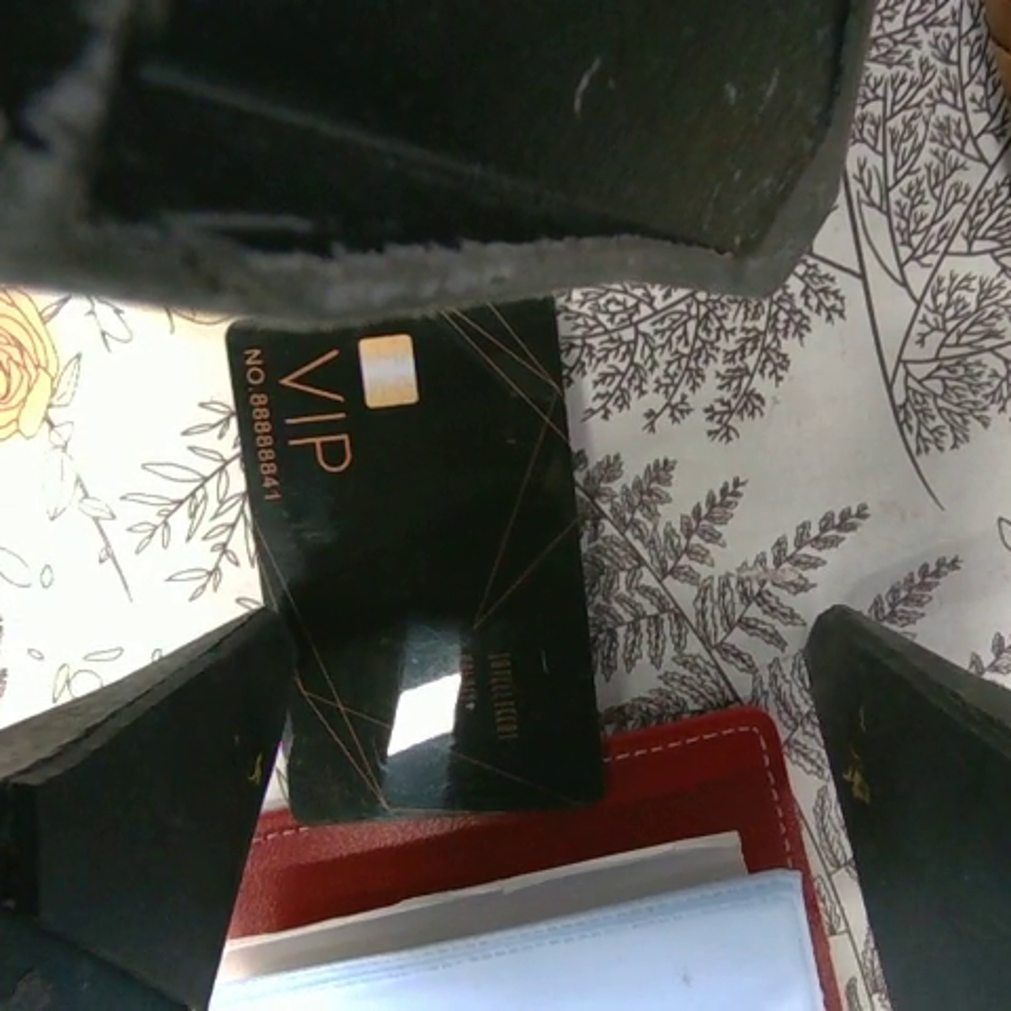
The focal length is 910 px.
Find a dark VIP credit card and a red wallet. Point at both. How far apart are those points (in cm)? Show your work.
Dark VIP credit card: at (403, 420), depth ≈ 14.8 cm
Red wallet: at (696, 769), depth ≈ 15.2 cm
Offset across the image ≈ 7.5 cm
Depth offset = 15.2 - 14.8 = 0.4 cm
Distance = √(offset across the image² + depth offset²) = √(7.5² + 0.4²) = 7.5 cm
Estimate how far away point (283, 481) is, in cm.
14.9
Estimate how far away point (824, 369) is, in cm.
14.7
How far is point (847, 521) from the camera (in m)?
0.15
